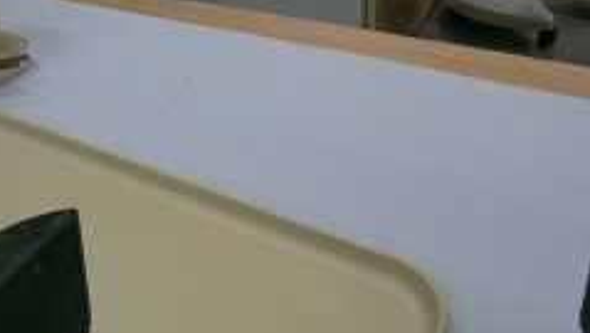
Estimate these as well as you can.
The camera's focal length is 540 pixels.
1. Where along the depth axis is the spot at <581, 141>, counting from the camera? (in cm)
Its depth is about 34.5 centimeters.
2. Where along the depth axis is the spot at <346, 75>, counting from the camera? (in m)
The camera is 0.433 meters from the spot at <346, 75>.
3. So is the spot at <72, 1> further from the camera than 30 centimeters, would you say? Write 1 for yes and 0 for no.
1
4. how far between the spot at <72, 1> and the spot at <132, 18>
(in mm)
They're about 166 millimeters apart.
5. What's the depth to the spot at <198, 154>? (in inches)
Close to 14.0 inches.
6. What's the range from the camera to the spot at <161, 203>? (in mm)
I'd say 312 millimeters.
